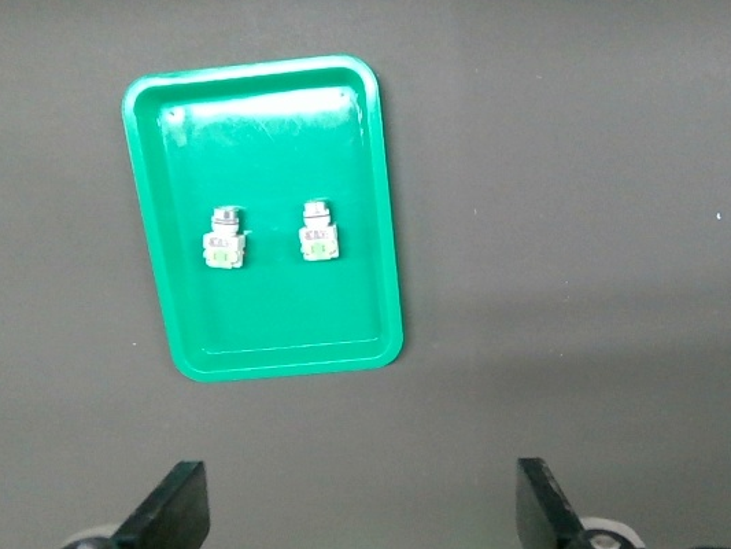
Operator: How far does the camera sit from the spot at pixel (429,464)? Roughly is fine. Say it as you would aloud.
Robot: sixty-five centimetres
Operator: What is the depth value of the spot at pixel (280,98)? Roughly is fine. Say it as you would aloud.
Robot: fifty-seven centimetres
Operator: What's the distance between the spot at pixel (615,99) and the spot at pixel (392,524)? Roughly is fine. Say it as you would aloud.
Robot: fifty-seven centimetres
